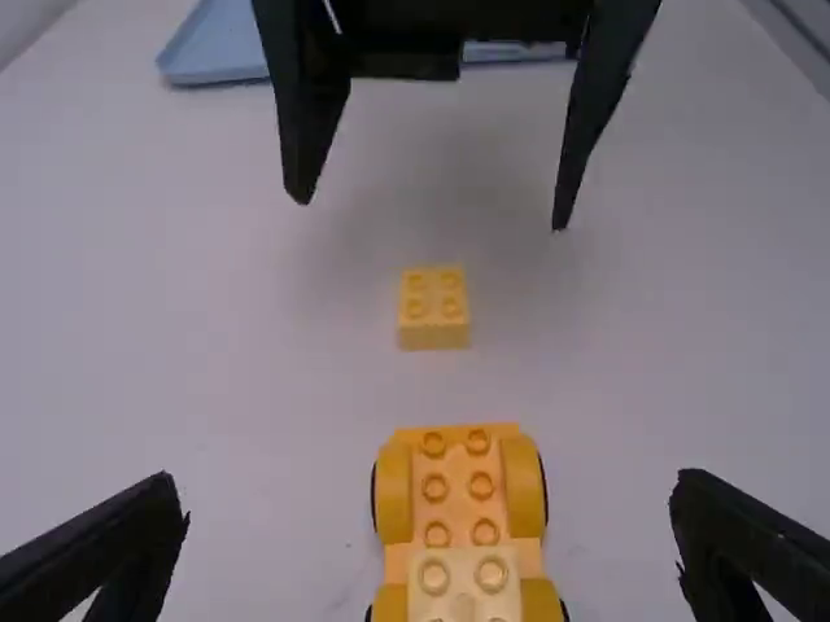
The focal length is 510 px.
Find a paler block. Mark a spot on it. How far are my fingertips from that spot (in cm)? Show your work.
Where the fingertips would meet: at (428, 499), depth ≈ 9.5 cm
Paler block: at (463, 587), depth ≈ 14.2 cm
Ahead = object depth − fingertip depth = 14.2 − 9.5 = 4.7 cm
Right of the fingertips ≈ 1.0 cm
Down from the fingertips ≈ 4.2 cm
Total distance = √(ahead² + right² + down²) = √(4.7² + 1.0² + 4.2²) = 6.4 cm
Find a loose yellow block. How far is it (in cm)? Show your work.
Position in the image: (435, 310)
Edge pixels: (433, 266), (433, 349)
Size in the image = 349 − 266 = 83 px
Actual size ≈ 4.0 cm
Distance from the camera = focal length × actual size ÷ size in the image = 510 × 4.0 ÷ 83 = 24.6 cm
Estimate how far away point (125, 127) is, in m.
0.39
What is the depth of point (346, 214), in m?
0.30
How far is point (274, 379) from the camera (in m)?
0.23
